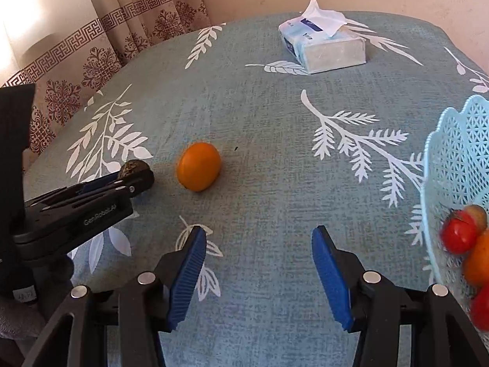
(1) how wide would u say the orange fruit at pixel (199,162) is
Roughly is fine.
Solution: 4cm.
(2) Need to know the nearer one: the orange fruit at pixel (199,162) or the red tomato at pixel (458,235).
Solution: The red tomato.
